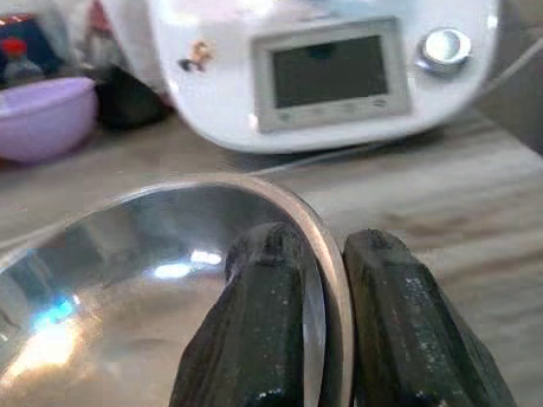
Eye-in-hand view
> what is distance of point (84, 134) to the camera
19.8 in.
> Is distance camera to point (140, 70) smaller than 16 in? Yes or no?
No
> In this image, which is closer: point (96, 279) or point (471, 150)?
Point (96, 279), I think.
